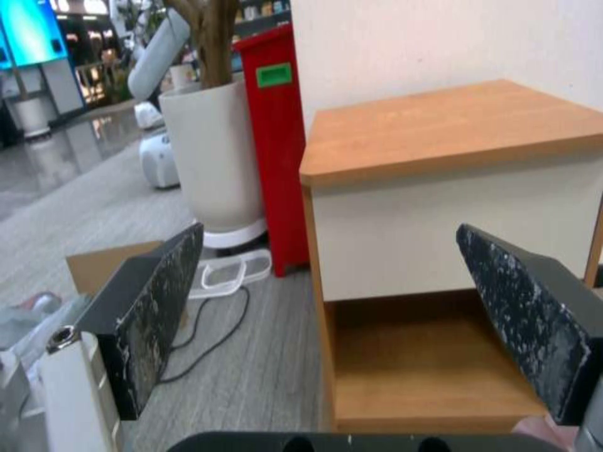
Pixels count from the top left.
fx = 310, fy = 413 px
How much depth separates the spot at (328, 343) from the spot at (28, 290)?
[1] 0.47 metres
[2] 1.28 metres
[3] 0.77 metres
[4] 2.13 metres
-> [3] 0.77 metres
What's the length of the vector from the spot at (328, 343) to the table at (452, 125)?
[1] 0.16 metres
[2] 0.32 metres
-> [2] 0.32 metres
Say whether the table at (452, 125) sits closer to the lens than the spot at (582, 20) does.
[1] No
[2] Yes
-> [2] Yes
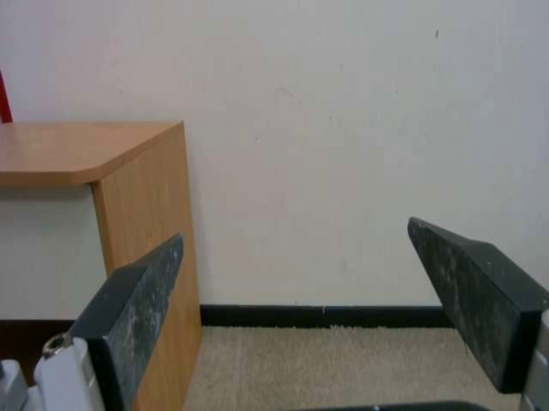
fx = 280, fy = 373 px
What's the length of the vector from the spot at (140, 144) to the wall at (342, 143)?
[1] 0.23 metres
[2] 0.43 metres
-> [2] 0.43 metres
